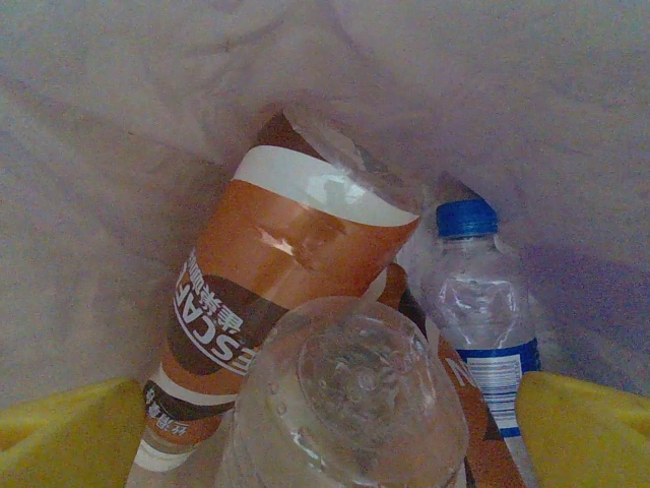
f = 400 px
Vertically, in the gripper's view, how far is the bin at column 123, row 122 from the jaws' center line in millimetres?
up 58 millimetres
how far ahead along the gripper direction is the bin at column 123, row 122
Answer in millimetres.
31 millimetres
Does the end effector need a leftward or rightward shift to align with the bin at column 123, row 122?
left
